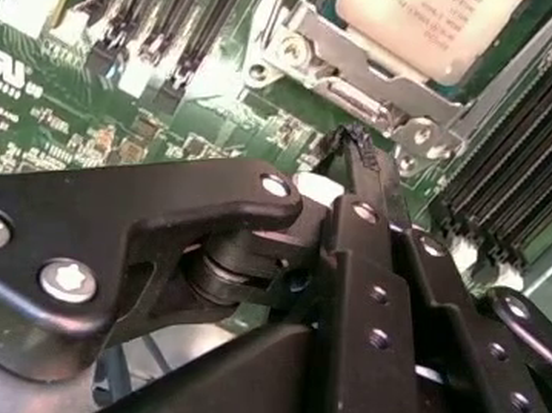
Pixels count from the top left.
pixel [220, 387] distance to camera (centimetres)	7
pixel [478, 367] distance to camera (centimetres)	9
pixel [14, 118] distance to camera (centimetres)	20
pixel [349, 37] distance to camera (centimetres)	17
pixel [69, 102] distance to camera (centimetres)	19
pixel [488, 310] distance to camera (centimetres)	12
